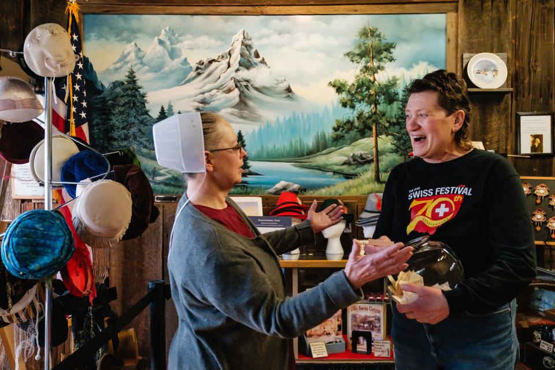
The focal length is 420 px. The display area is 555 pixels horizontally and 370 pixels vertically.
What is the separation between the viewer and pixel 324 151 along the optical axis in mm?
3162

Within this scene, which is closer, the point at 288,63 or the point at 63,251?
the point at 63,251

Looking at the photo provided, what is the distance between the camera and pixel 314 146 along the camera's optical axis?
3164 millimetres

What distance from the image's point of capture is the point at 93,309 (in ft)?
7.78

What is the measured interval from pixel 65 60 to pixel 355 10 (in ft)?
7.21

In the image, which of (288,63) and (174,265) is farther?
(288,63)

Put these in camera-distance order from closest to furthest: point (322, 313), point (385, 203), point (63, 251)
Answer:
1. point (322, 313)
2. point (63, 251)
3. point (385, 203)

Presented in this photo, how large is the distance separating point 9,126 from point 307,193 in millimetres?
1941

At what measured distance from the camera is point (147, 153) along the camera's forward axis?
3.24m

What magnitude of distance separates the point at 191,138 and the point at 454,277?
0.91m

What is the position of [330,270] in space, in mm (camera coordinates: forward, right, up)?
(3182, 404, -649)

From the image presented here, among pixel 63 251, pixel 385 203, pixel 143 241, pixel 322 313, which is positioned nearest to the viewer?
pixel 322 313

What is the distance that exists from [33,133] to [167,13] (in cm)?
170

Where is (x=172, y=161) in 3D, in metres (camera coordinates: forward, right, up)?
(1.29, -0.32, 0.07)

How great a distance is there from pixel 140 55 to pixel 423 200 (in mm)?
2560

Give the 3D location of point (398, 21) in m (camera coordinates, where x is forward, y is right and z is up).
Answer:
(3.12, 0.89, 1.21)

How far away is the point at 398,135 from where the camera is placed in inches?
123

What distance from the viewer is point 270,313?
1.08 metres

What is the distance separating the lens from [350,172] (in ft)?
10.3

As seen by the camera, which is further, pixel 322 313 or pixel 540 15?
pixel 540 15

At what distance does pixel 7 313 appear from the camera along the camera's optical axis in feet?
5.06

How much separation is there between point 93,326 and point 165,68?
1.89m

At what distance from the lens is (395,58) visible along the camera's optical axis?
10.3ft
